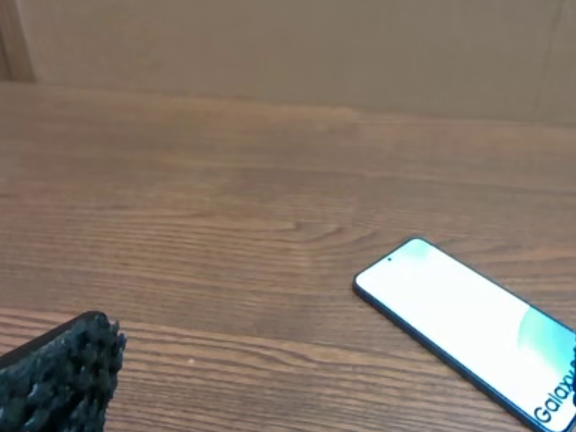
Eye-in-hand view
Is the fingertip distance to the phone near (499,341) shorter than 10 cm? -> nope
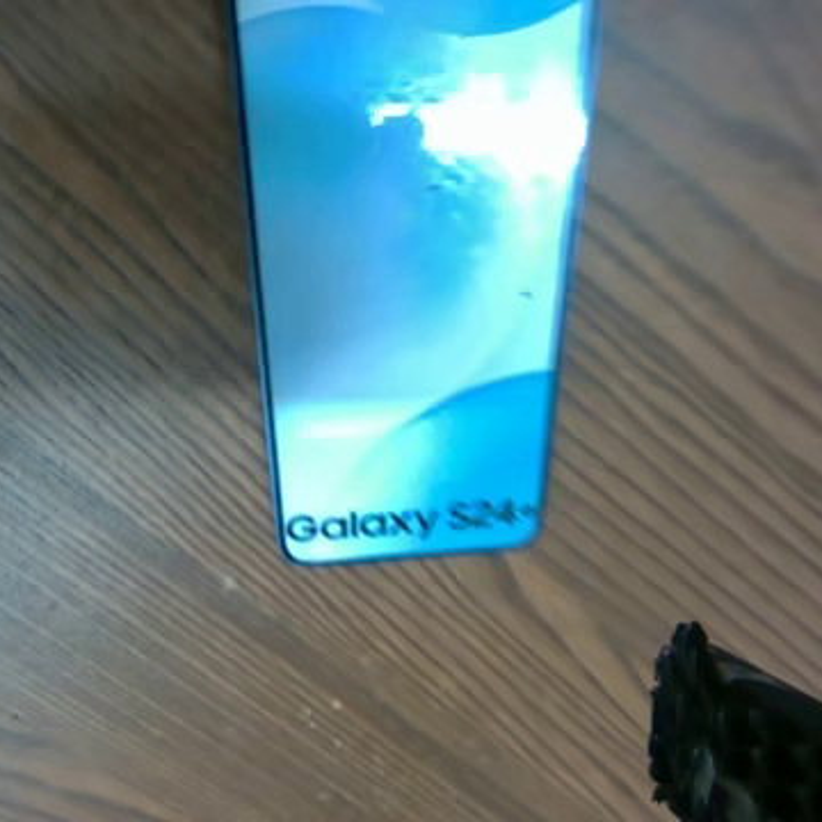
Is the fingertip distance to the phone near (418,99) shorter than 24 cm? -> yep
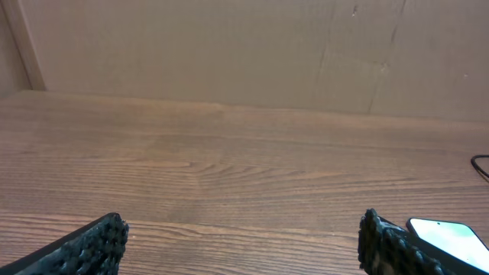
Is the fingertip distance to the phone near (448,235) shorter than 80 cm? -> yep
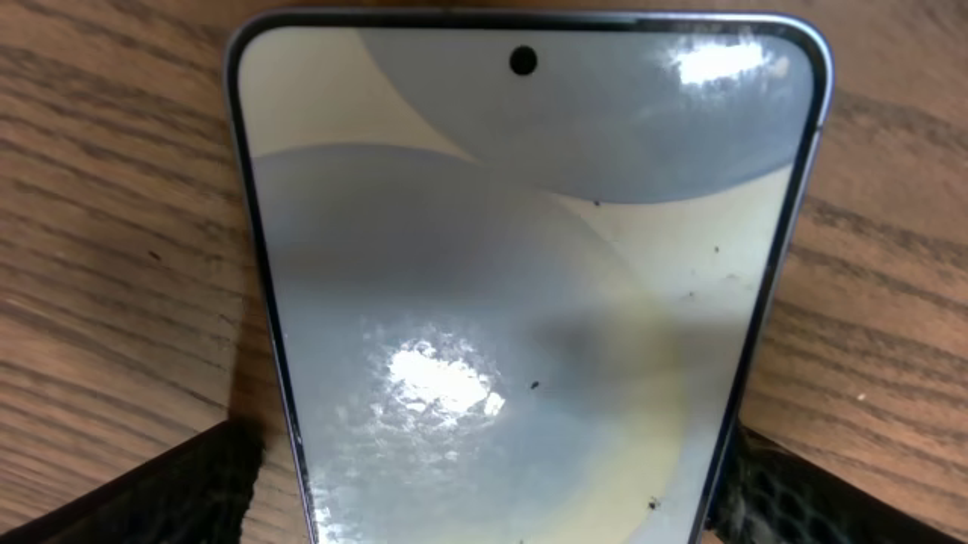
Is the fingertip distance to the phone near (525,171) shorter than 3 cm? -> nope
